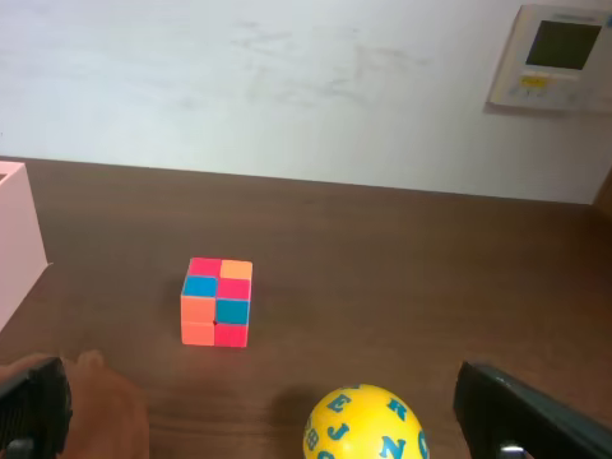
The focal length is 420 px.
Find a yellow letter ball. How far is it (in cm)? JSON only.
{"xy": [366, 427], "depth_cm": 20.5}
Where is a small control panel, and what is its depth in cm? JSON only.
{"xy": [559, 58], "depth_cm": 53.6}
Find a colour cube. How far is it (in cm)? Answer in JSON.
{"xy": [217, 302], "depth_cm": 30.4}
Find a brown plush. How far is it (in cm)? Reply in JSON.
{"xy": [106, 402], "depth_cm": 27.2}
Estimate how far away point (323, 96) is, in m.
0.57
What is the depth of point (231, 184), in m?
0.59
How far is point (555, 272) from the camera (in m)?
0.47
